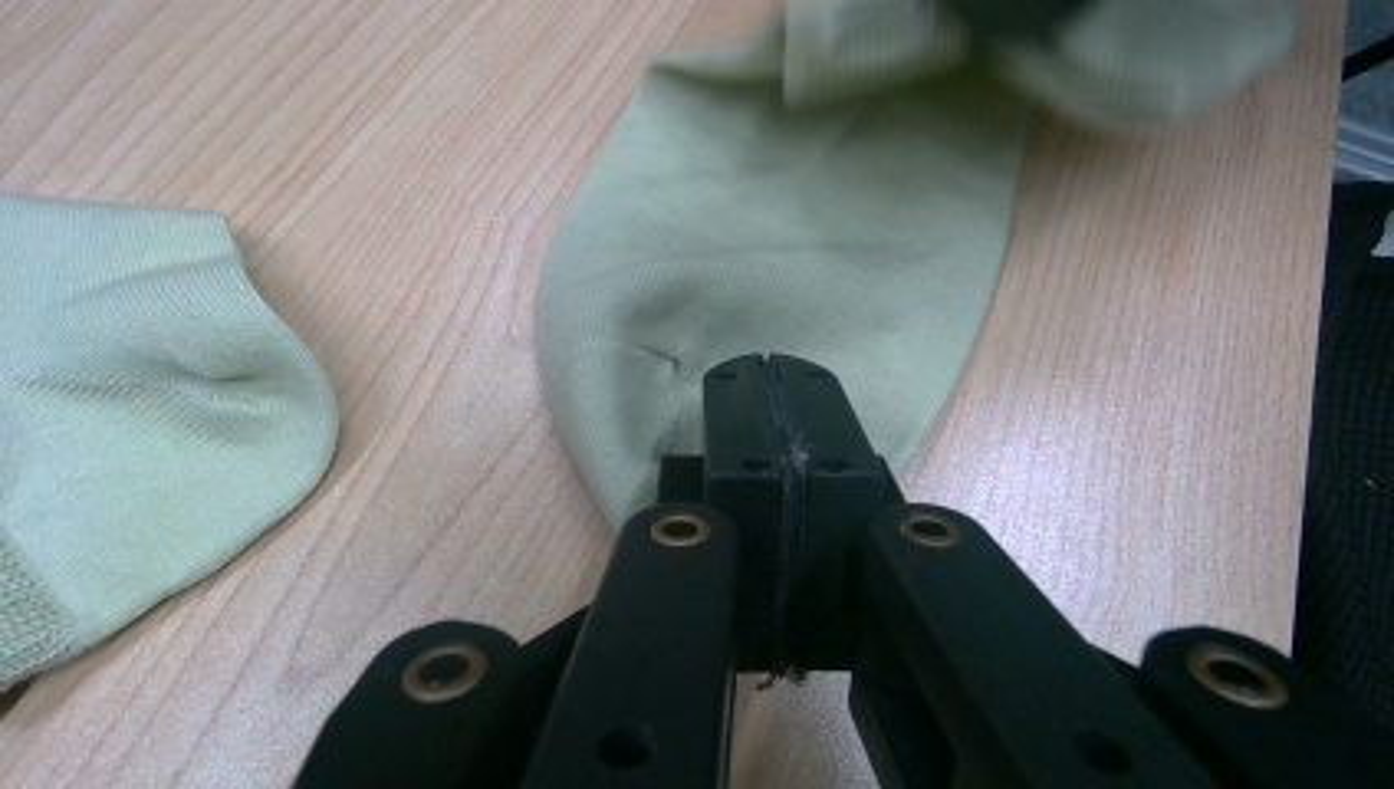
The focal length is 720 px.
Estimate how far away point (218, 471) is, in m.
0.110
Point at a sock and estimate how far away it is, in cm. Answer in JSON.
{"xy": [790, 215], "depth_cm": 11.9}
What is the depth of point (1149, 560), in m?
0.107
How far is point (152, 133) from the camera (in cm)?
14.5
